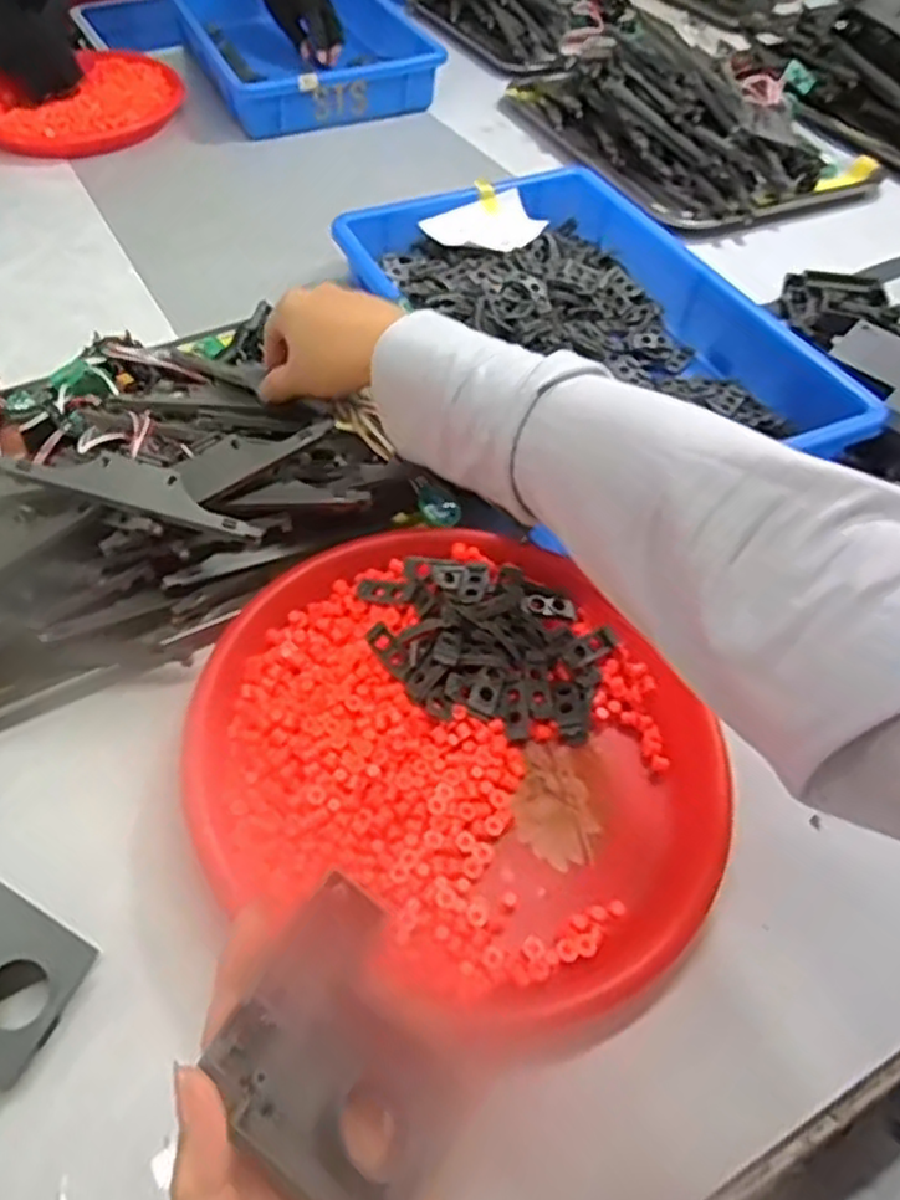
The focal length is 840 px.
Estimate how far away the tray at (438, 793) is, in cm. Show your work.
Edge pixels: (180, 790), (733, 790)
Actual size ≈ 27.8 cm
Size in pixels = 733 - 180 = 553 px
Depth = focal length × actual size / size in pixels = 840 × 27.8 / 553 = 42.2 cm
